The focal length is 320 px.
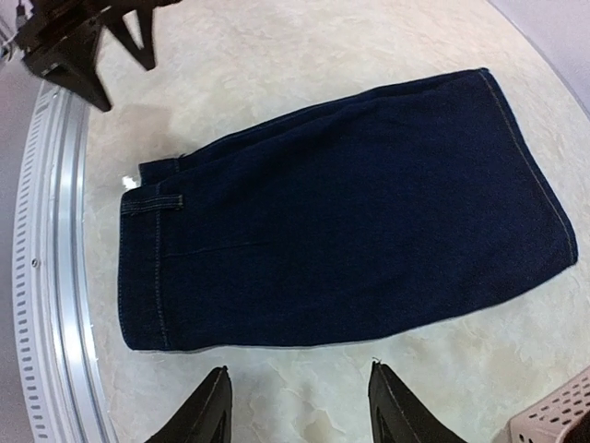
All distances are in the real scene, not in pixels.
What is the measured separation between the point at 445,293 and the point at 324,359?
0.115 metres

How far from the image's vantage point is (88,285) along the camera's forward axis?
0.268 meters

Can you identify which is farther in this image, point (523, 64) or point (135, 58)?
point (523, 64)

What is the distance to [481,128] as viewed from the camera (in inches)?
11.54

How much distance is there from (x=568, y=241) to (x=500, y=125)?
150mm

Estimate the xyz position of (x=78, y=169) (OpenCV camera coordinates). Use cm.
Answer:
(-26.6, -6.2, 31.8)

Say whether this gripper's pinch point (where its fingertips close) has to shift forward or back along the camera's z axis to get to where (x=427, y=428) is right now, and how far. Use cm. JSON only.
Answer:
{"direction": "back", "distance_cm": 3.7}

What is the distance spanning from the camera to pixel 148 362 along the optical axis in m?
0.241

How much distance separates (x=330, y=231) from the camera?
259 millimetres

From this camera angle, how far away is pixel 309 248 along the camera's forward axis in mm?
252

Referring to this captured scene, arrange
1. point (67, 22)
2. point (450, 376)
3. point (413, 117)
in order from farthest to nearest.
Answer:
point (413, 117) > point (450, 376) > point (67, 22)

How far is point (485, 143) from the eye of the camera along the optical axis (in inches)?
11.31

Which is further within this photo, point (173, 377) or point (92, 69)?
point (173, 377)

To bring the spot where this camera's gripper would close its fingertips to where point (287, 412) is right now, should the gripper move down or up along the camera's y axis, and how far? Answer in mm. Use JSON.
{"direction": "down", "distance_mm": 104}

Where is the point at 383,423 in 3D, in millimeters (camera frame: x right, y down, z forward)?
(26, 60, 78)

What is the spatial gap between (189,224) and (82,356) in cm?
18.0

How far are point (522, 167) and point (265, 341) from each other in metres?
0.310

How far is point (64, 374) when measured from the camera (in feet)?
0.768

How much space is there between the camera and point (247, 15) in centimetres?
40.1

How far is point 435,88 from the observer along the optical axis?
316 mm

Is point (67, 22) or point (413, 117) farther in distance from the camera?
point (413, 117)

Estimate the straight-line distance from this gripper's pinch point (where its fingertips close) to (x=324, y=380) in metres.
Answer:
0.161

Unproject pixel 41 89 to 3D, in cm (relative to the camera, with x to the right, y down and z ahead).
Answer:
(-44.4, -22.8, 38.7)

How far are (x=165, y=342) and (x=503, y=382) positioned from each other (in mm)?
297

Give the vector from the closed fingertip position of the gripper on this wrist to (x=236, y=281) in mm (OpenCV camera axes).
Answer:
(-47, -6, 141)

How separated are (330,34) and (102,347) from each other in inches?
18.02

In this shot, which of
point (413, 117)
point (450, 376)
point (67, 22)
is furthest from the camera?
point (413, 117)
